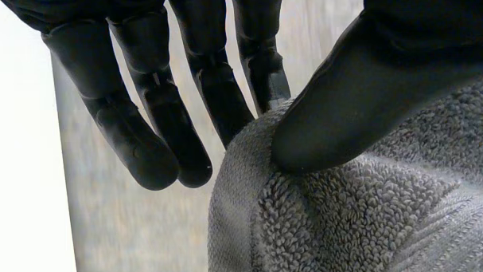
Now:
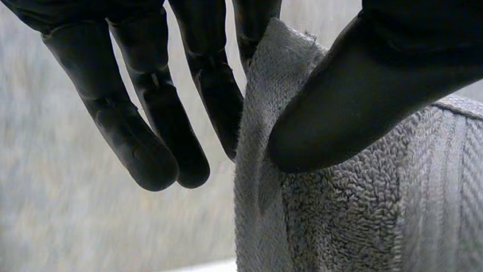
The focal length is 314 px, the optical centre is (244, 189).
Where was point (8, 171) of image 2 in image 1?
[91, 214]
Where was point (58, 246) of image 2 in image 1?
out of view
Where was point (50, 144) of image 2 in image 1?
[121, 193]
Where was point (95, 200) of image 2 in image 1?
[154, 238]
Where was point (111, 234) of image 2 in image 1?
[166, 267]
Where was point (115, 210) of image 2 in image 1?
[169, 246]
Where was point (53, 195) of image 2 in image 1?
[122, 233]
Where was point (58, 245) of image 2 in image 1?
out of view
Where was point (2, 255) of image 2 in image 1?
out of view
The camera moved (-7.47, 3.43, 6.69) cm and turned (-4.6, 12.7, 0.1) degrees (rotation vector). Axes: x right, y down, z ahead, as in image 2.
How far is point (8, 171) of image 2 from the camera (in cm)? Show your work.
Same point in image 1: (91, 214)
Lens distortion: small
With the camera's turn undone = (91, 214) rotated by (4.6, -12.7, -0.1) degrees = (-7, 191)
Shift in y = 191 - 171 = 20 px
Pixels from centre = 191 - 189 = 2 px
Depth = (focal length * move down - pixels from centre * move ahead) / shift = (314 * 3.43 - 2 * 6.69) / 20 = (1077.02 - 13.38) / 20 = 1063.64 / 20 = 53.2 cm
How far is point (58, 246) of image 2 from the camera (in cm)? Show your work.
Same point in image 1: out of view, so can't triangulate
Estimated depth ≈ 56.4 cm
